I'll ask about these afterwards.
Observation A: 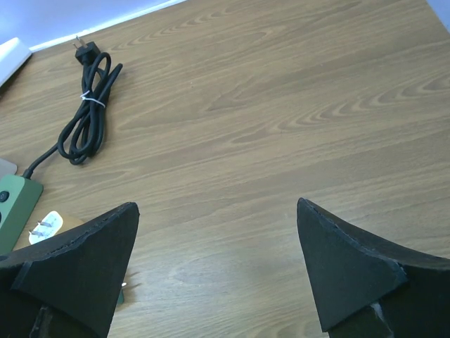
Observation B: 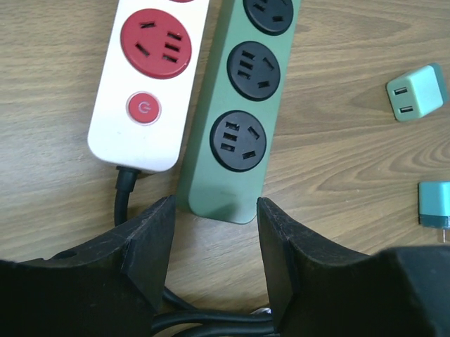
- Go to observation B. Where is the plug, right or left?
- right
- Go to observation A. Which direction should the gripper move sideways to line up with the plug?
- left
